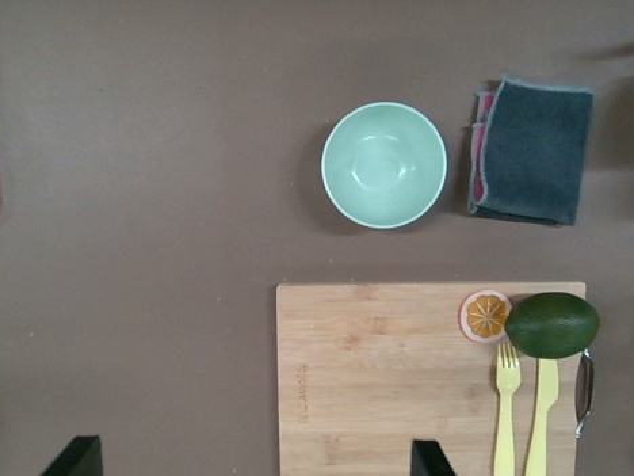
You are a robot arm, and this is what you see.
> What's the camera's distance to pixel x=619, y=266?
[a] 0.312 m
[b] 0.577 m
[b] 0.577 m
> Range to pixel x=49, y=38?
[a] 0.552 m
[b] 1.144 m
[a] 0.552 m
> I'd like the distance from the camera to pixel x=607, y=354.
[a] 0.584 m
[b] 0.282 m
[c] 0.136 m
[d] 0.066 m
[a] 0.584 m
